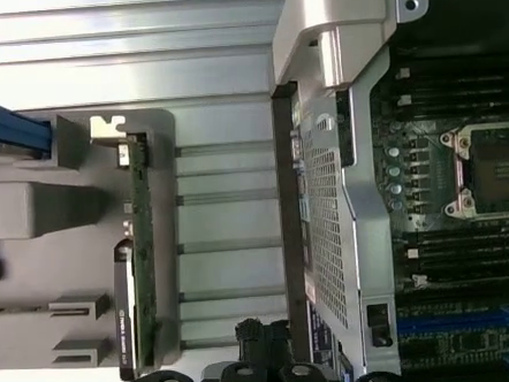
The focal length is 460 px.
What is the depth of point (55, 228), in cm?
26.3
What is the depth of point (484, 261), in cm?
35.5
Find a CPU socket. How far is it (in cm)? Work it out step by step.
Position in the image: (507, 162)
Endpoints: (499, 123), (505, 216)
Size in the image = sqrt((505 - 499)^2 + (216 - 123)^2) = 93 px
Real size ≈ 7.4 cm
Distance from the camera = focal length * real size / size in the image = 460 * 7.4 / 93 = 36.6 cm
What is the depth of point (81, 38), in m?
0.37
